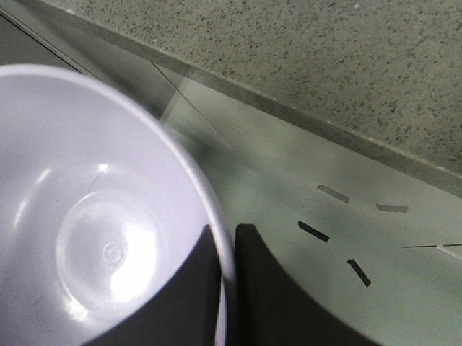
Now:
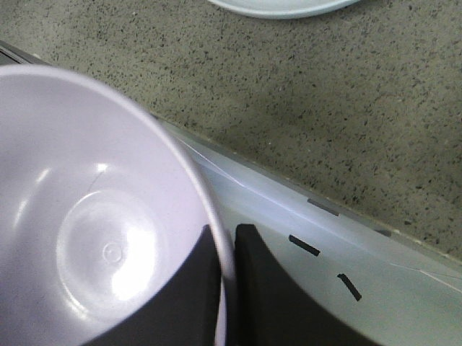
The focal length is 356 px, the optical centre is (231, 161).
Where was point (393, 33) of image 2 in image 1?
out of view
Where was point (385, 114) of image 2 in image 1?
[429, 54]
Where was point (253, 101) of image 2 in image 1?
[294, 47]
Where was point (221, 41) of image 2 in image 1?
out of view
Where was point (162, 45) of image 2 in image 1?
out of view
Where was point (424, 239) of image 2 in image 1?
out of view
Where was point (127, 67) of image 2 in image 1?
[164, 18]
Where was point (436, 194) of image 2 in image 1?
out of view
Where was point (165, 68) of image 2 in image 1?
[203, 17]
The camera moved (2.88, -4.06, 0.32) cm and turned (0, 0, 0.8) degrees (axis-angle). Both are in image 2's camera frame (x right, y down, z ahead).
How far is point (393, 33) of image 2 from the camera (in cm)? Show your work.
Match in image 1: out of view, so can't triangulate
Depth by eye ≈ 23.6 cm
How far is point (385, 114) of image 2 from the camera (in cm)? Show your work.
Match in image 1: (429, 54)
Lens distortion: small
Without the rotation = (429, 54) rotated by (0, 0, -0.8) degrees = (427, 51)
Shift in y = 51 − 114 = -63 px
Pixels from centre = 51 − 161 = -110 px
Depth = (focal length × move down − pixels from centre × move ahead) ÷ shift = (356 × (-4.06) − (-110) × 0.32) ÷ (-63) = (-1445.36 − (-35.2)) ÷ (-63) = -1410.16 ÷ (-63) = 22.4 cm
